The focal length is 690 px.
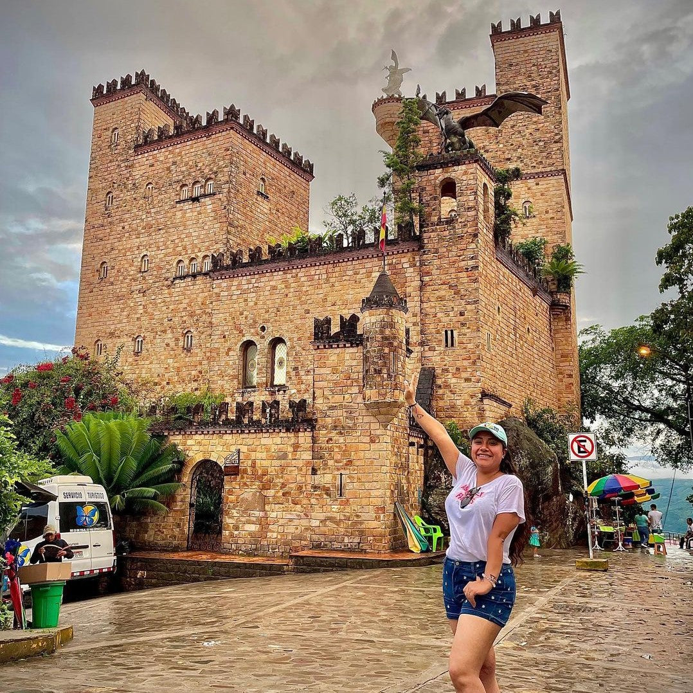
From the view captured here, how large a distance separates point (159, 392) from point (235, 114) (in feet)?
39.8

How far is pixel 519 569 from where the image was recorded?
15.1 m

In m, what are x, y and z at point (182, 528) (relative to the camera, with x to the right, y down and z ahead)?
(-4.44, 4.92, 18.64)

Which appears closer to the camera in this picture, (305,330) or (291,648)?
(291,648)

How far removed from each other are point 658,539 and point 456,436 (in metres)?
7.01

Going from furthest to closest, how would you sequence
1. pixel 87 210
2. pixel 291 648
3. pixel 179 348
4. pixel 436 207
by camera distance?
1. pixel 87 210
2. pixel 179 348
3. pixel 436 207
4. pixel 291 648

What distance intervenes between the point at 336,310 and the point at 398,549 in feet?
30.8

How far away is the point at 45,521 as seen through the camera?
1491 centimetres

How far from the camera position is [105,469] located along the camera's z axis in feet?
61.0

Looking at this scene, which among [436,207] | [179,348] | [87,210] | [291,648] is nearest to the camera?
[291,648]

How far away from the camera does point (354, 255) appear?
23.1 m

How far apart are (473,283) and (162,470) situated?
1051 cm

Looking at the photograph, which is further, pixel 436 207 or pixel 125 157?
pixel 125 157

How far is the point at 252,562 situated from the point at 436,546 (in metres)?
4.49

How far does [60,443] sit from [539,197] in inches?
876

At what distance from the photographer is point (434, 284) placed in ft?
70.2

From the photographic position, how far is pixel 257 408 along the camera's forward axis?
22.9m

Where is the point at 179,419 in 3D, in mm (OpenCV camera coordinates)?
(-4948, 2156, 20312)

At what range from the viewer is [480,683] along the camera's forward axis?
3.77m

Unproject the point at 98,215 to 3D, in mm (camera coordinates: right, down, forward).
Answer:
(-11416, -6026, 31672)

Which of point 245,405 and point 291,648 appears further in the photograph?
point 245,405

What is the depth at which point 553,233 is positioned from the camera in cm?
3055

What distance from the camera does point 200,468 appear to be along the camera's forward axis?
1923 centimetres
